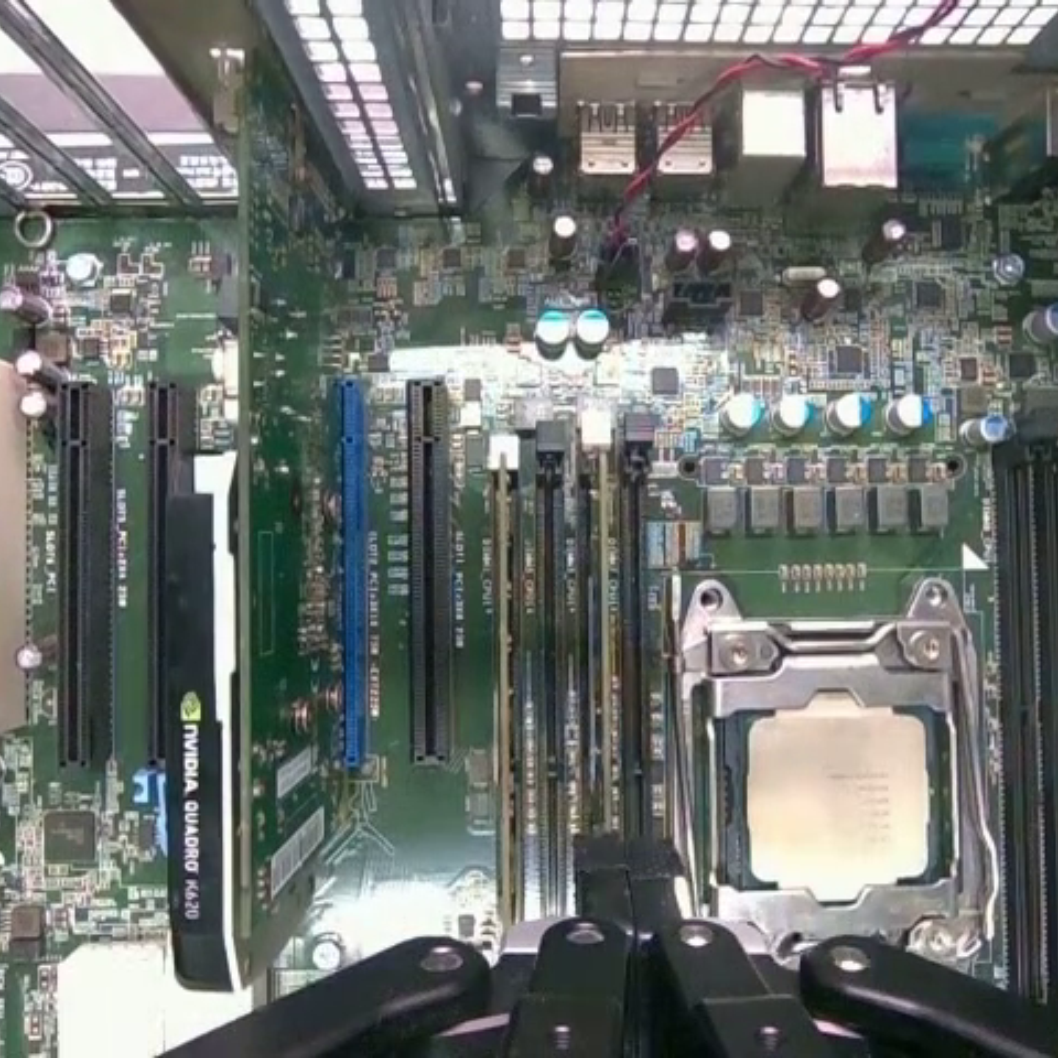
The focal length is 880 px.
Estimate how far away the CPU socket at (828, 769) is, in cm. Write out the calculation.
Actual size ≈ 7.1 cm
Opposite edges: (687, 771), (982, 768)
Size in the image = √((982 - 687)² + (771 - 768)²) = 295 px
Distance = focal length × actual size / size in the image = 880 × 7.1 / 295 = 21.2 cm
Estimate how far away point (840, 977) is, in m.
0.104
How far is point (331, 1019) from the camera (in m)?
0.094
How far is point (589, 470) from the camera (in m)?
0.206
